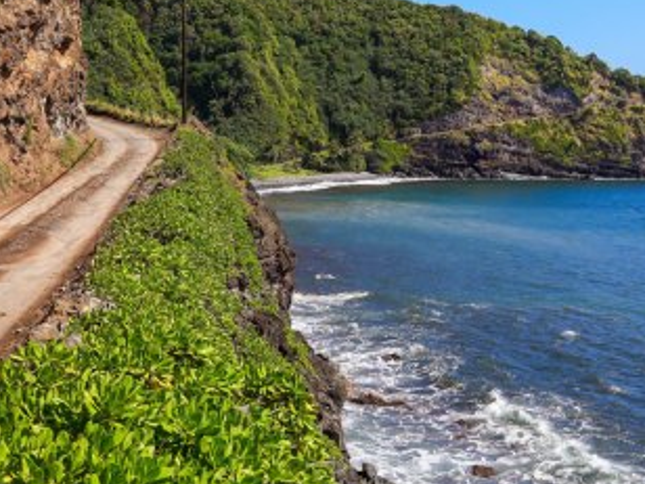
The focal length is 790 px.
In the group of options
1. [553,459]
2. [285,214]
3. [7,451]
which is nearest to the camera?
[7,451]

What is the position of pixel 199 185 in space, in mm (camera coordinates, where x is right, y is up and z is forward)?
(-3597, 1648, 22711)

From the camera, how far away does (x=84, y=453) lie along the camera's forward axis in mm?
4323

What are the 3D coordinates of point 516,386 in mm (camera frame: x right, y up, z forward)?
(5153, -3946, 22690)

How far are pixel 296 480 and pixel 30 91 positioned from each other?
1098 inches

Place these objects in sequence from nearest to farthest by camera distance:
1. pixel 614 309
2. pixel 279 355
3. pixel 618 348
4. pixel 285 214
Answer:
pixel 279 355, pixel 618 348, pixel 614 309, pixel 285 214

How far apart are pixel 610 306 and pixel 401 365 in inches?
527

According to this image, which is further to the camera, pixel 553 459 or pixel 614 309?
pixel 614 309

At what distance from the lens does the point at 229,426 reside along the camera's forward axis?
5.46 metres

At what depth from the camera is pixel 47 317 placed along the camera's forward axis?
10432 millimetres

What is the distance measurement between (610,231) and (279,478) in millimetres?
60988

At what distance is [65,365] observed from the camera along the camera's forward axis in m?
6.40

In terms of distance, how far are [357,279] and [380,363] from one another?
548 inches

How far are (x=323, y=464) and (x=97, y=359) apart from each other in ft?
7.07

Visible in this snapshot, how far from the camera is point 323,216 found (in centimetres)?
6228

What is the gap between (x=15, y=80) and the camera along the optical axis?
28.0 metres

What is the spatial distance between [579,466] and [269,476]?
1402 centimetres

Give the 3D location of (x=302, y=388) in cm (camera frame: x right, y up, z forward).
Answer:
(-21, -141, 767)

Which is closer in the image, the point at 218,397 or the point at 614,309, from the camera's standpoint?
the point at 218,397

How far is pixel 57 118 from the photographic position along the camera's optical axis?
3466cm

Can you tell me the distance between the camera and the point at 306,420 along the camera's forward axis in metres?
7.11

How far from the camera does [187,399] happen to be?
240 inches

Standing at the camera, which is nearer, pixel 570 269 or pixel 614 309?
pixel 614 309
